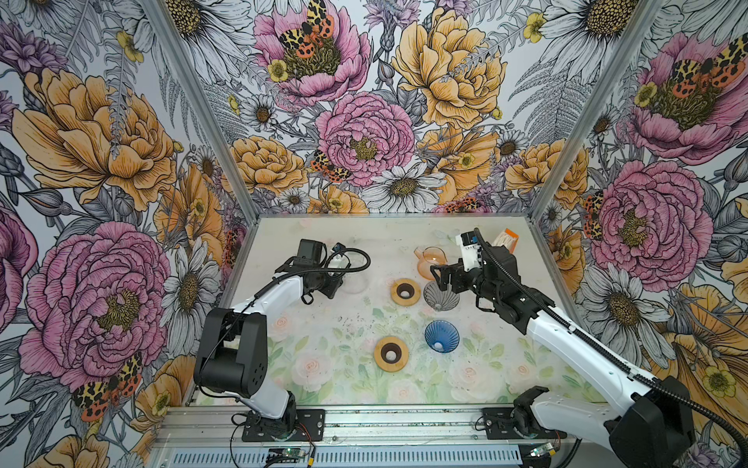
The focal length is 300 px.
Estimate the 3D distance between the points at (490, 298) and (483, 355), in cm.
32.3
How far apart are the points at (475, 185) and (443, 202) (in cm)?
14.2
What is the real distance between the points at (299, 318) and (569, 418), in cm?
73.8
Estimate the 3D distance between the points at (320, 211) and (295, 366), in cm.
65.0
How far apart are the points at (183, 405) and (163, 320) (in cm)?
26.2
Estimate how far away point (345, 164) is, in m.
1.094
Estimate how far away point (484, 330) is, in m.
0.926
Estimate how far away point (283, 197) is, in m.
1.208
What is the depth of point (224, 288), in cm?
106.8
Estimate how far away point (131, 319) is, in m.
0.667
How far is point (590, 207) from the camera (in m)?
0.955
